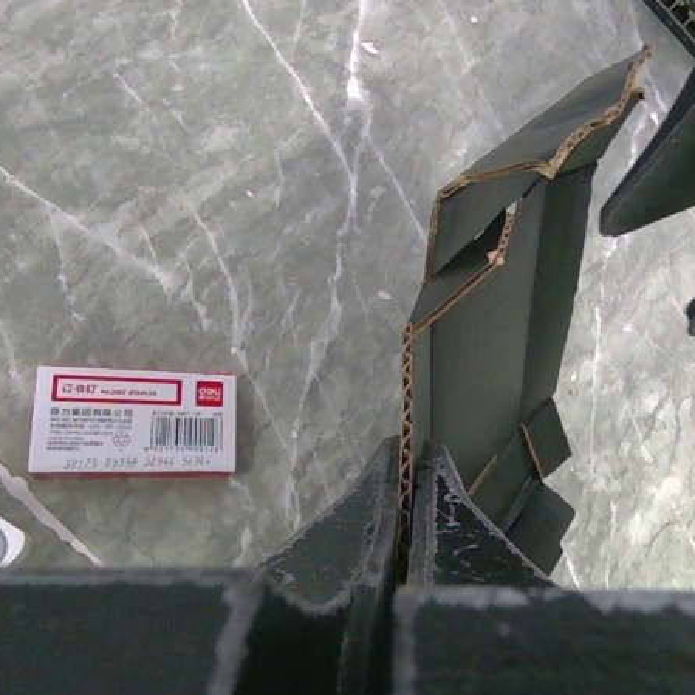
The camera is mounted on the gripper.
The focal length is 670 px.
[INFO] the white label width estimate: 1.5 inches.
